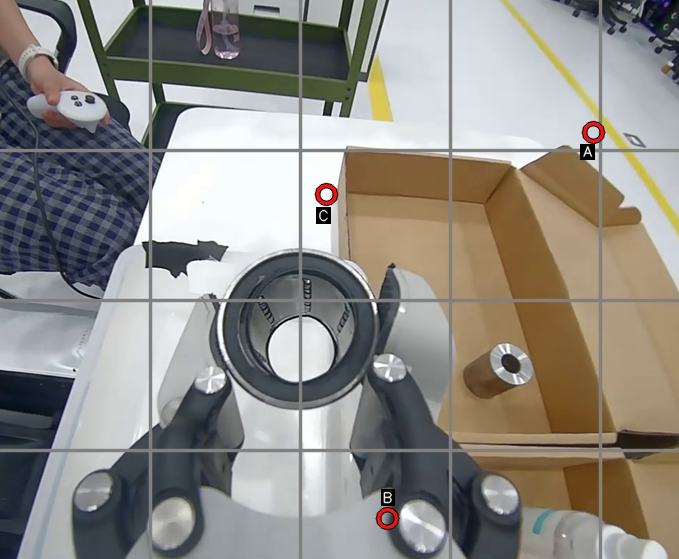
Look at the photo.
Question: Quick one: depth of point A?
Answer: 194.6cm

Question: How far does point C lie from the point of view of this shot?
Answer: 45.0cm

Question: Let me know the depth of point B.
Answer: 5.8cm

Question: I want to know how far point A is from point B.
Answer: 252.2cm

